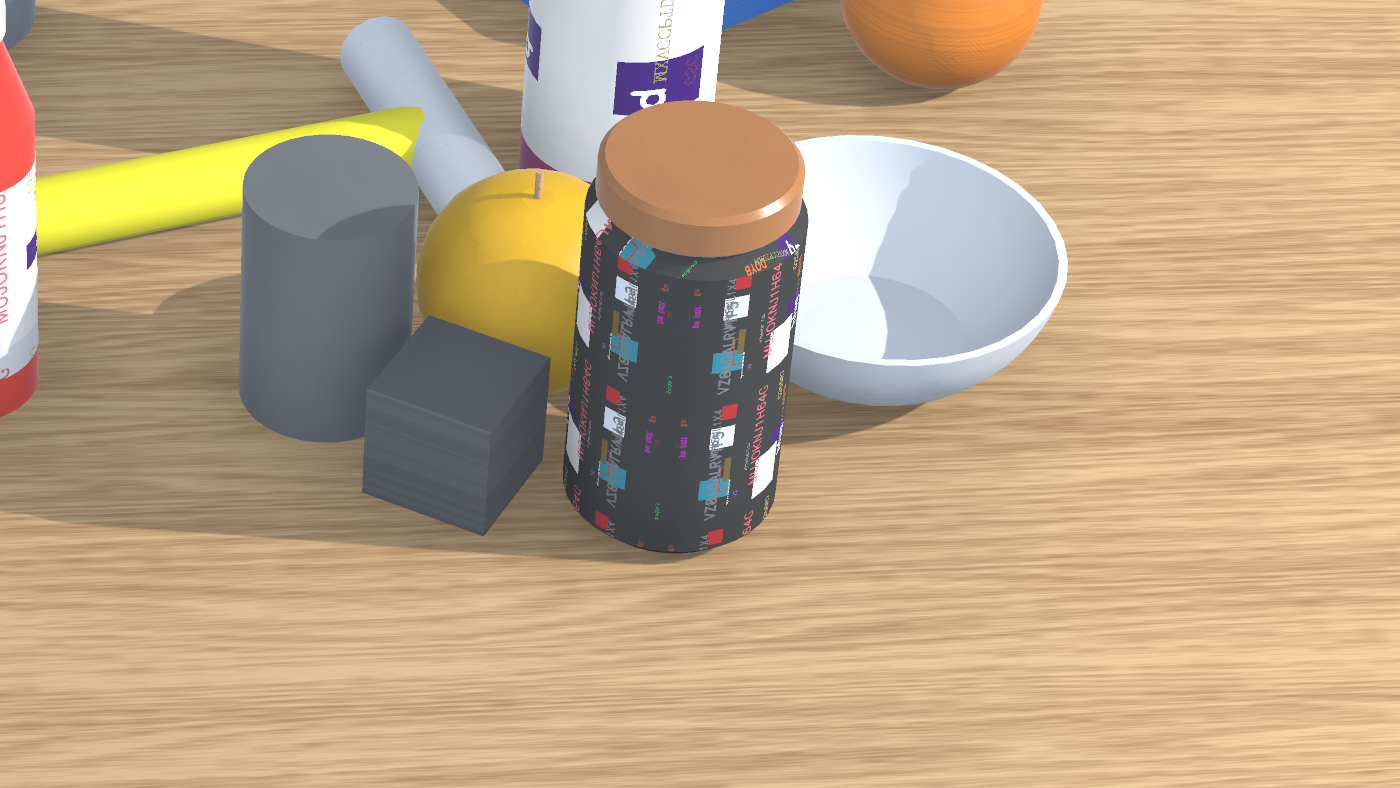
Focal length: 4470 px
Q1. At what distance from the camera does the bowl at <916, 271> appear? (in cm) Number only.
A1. 150

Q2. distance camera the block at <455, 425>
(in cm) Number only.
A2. 137

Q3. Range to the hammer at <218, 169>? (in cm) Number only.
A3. 148

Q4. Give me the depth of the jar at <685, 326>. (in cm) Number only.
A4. 132

